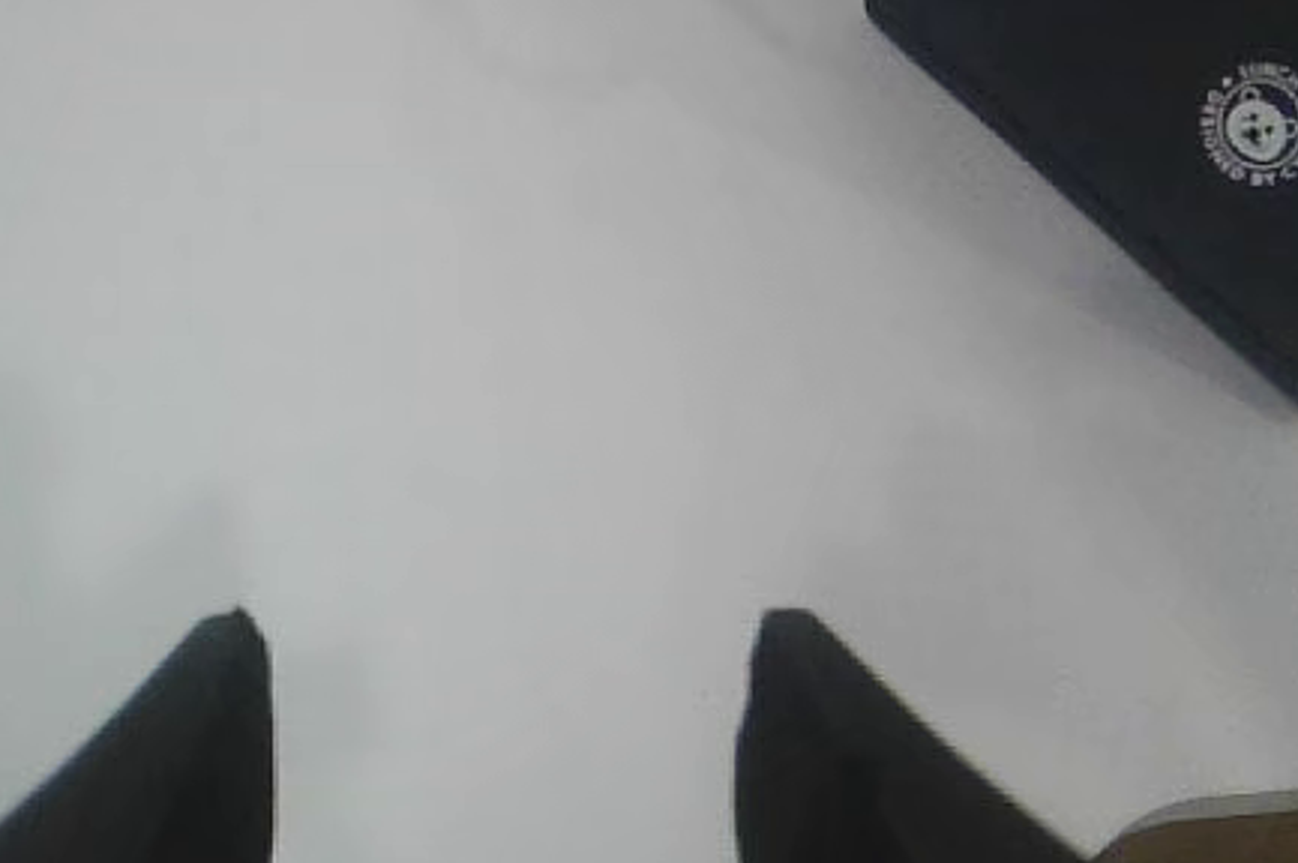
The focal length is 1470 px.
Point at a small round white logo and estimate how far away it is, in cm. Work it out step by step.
Pixel: (1266, 109)
Endpoints: (1263, 61), (1263, 184)
Size in the image = 184 - 61 = 123 px
True size: about 3.4 cm
Distance from the camera = focal length * true size / size in the image = 1470 * 3.4 / 123 = 40.6 cm
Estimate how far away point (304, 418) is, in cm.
41.1
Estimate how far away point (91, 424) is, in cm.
40.8
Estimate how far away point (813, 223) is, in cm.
46.0
